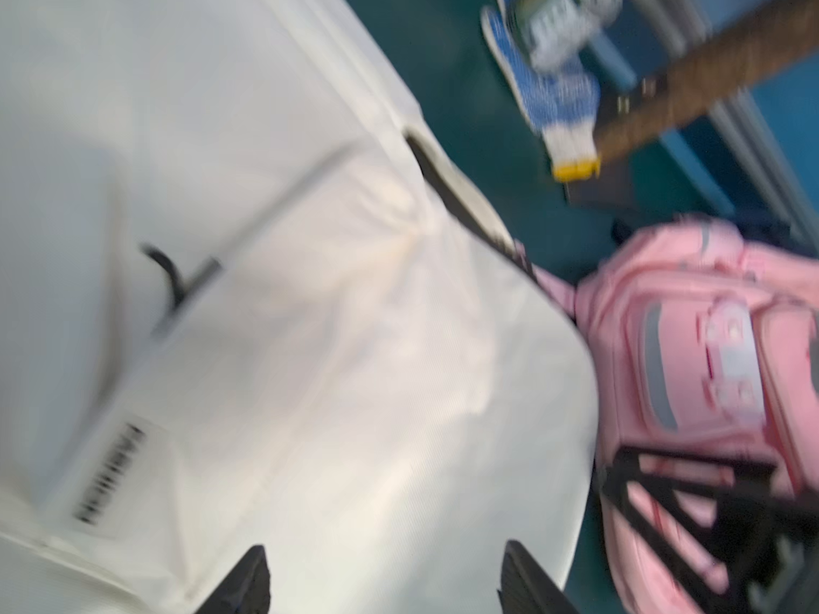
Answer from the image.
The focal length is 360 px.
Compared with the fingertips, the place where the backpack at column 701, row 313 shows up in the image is higher.
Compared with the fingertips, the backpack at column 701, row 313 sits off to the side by 0.292 m to the right.
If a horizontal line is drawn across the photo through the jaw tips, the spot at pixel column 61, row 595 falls below it.
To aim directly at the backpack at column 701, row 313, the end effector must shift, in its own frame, down.
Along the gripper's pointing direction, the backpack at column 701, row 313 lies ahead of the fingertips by 0.244 m.
